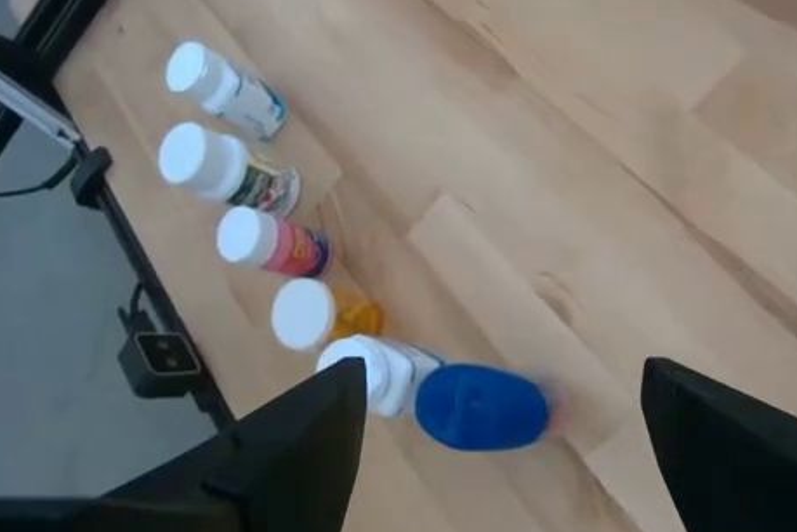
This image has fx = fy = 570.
1. If you numbered the white bottle located at [224, 89] and the blue bottle located at [483, 409] from left to right, which would get number 1: the white bottle located at [224, 89] or the blue bottle located at [483, 409]?
The white bottle.
2. Would moving the white bottle located at [224, 89] rightward in the camera view bring it horizontally closer to the blue bottle located at [483, 409]?
Yes.
3. Which direction should the white bottle located at [224, 89] be pushed, away from the camera or toward the camera, so it ends up the same distance from the lens as the blue bottle located at [483, 409]?
Toward the camera.
